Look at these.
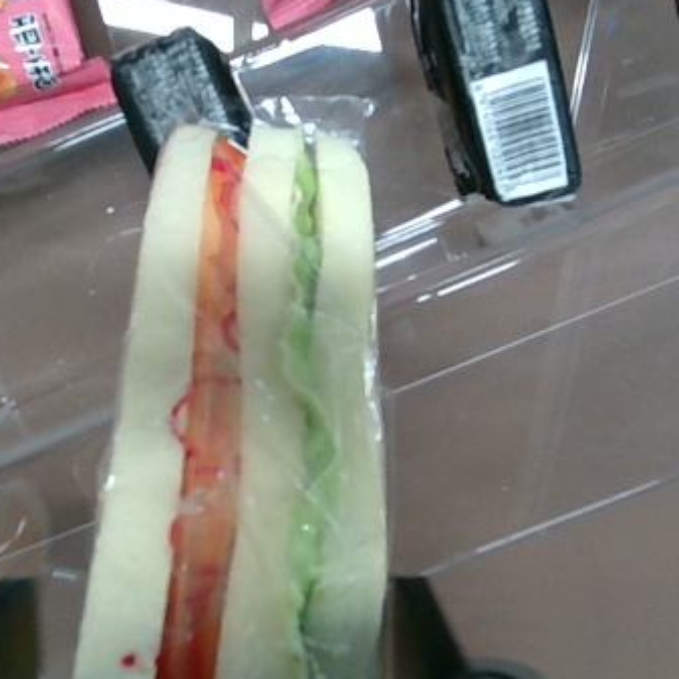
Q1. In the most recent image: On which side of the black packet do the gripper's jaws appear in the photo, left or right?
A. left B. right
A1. B. right

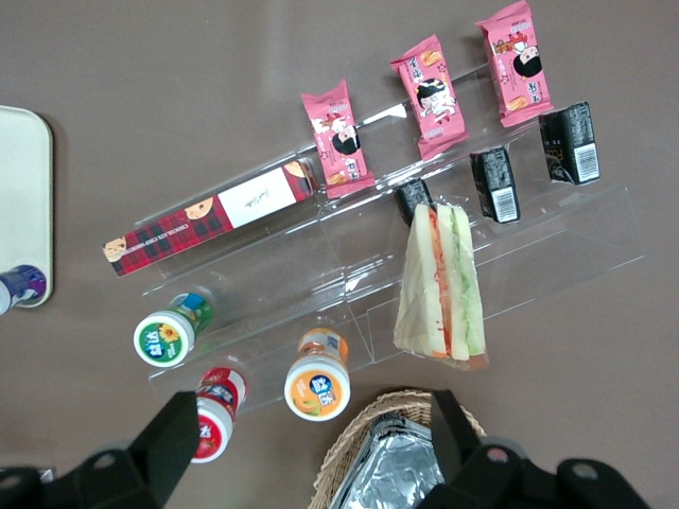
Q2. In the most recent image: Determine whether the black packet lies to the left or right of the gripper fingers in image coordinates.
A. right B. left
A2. A. right

